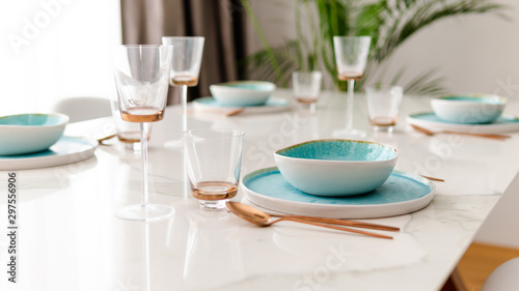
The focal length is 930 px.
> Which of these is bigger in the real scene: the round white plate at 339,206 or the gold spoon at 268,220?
The round white plate is the bigger object.
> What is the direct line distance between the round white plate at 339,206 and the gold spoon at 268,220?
Approximately 0.09 meters.
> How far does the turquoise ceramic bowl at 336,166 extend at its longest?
around 0.16 meters
